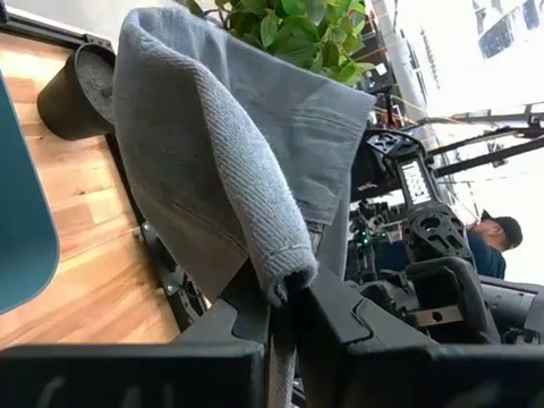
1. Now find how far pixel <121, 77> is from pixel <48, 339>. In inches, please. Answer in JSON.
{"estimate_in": 15.8}
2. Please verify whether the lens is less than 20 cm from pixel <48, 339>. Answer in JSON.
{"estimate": false}
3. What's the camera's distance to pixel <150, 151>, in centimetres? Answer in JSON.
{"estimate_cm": 12.6}
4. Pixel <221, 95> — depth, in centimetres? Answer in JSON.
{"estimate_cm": 10.3}
